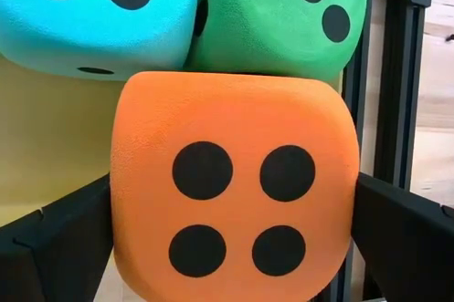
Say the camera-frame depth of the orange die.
about 3.5 in
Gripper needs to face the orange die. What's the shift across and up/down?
0.1 in to the left / 0.4 in up
